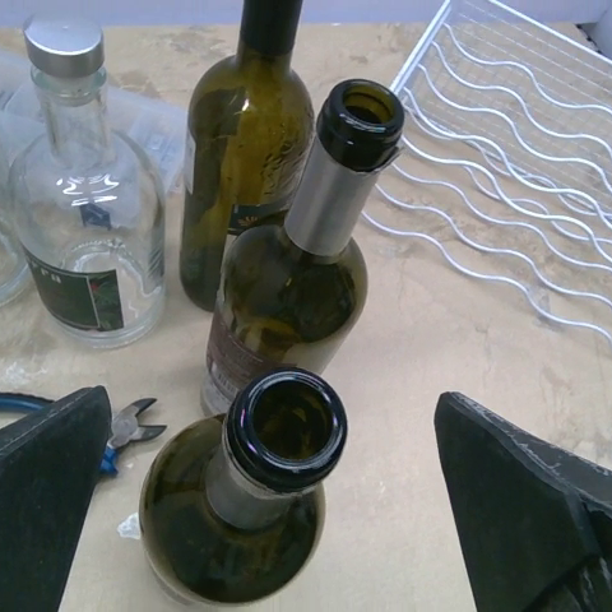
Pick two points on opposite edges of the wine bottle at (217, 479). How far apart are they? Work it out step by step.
Real size ≈ 7.0 cm
Edges: (153, 462), (324, 507)
Apparent size = √((324 − 153)² + (507 − 462)²) = 177 px
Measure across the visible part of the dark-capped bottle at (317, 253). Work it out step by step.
Real size ≈ 6.1 cm
Edges: (240, 236), (364, 264)
Apparent size = √((364 − 240)² + (264 − 236)²) = 127 px
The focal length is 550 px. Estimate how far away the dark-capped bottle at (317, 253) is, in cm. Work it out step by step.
Distance = focal length × real size ÷ apparent size = 550 × 6.1 ÷ 127 = 26.4 cm
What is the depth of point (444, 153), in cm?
62.4
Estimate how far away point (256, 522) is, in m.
0.167
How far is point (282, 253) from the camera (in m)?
0.245
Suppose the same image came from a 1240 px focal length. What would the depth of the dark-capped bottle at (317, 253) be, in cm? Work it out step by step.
Distance = focal length × real size ÷ apparent size = 1240 × 6.1 ÷ 127 = 59.6 cm
